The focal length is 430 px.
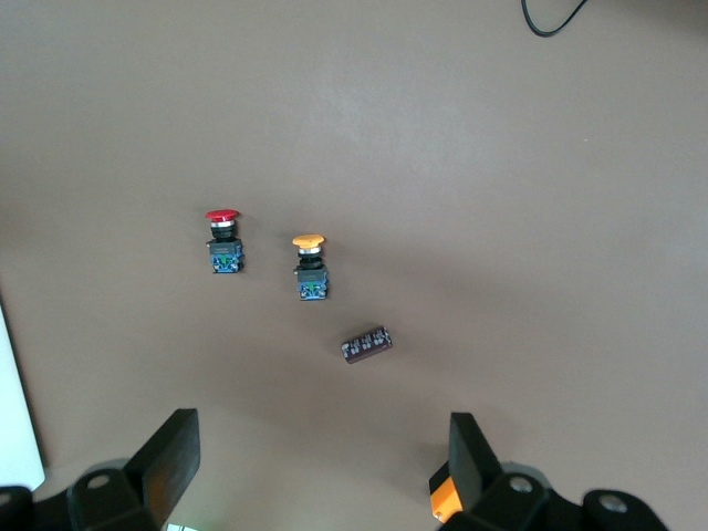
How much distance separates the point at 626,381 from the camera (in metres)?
0.56

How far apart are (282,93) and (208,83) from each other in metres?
0.09

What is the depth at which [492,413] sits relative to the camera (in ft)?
1.93

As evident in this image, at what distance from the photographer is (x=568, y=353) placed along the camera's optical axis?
562mm

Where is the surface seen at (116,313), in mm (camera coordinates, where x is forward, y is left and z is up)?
(596, 336, -65)

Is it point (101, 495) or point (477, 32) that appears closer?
point (101, 495)

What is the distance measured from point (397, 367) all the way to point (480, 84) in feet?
1.22

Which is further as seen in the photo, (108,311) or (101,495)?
(108,311)

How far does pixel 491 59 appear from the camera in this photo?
0.50 meters

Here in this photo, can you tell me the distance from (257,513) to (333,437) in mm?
180

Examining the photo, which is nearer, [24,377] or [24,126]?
[24,126]

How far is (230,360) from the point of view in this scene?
1.962 ft

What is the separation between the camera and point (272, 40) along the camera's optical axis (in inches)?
20.00

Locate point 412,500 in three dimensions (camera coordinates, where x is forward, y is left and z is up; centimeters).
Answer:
(62.3, -8.1, -34.2)

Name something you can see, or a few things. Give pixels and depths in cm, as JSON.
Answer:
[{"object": "red-capped button", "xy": [222, 242], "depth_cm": 53.7}, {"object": "yellow-capped button", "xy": [310, 266], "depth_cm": 53.6}]

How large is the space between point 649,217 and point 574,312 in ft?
0.48

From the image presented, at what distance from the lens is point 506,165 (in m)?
0.52

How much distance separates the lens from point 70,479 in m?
0.66
